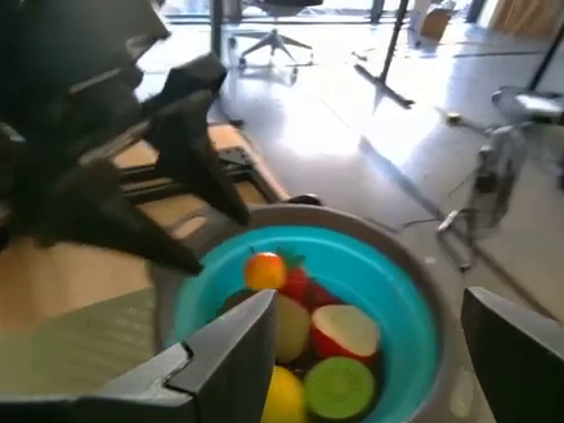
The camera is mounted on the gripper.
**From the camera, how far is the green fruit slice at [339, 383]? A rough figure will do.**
28 centimeters.

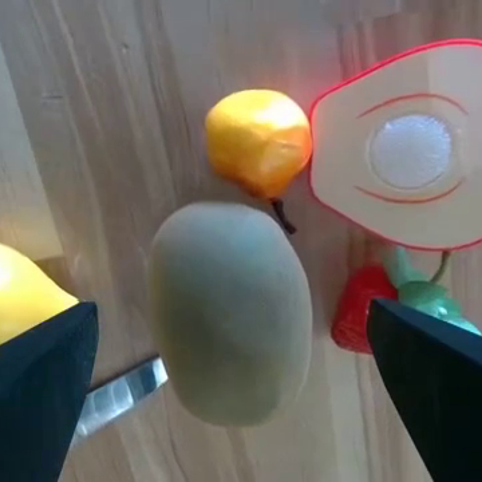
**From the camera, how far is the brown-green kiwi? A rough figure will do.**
11 centimeters.

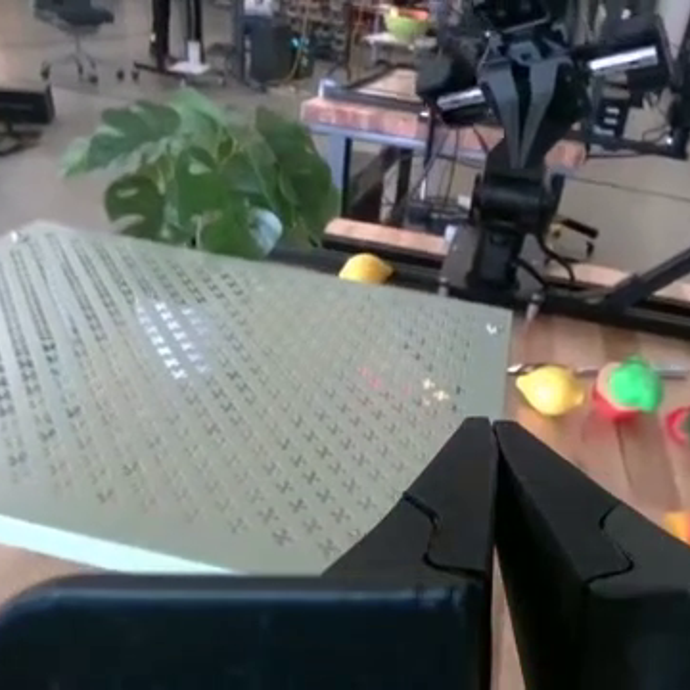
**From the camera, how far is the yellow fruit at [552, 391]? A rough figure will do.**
54 centimeters.

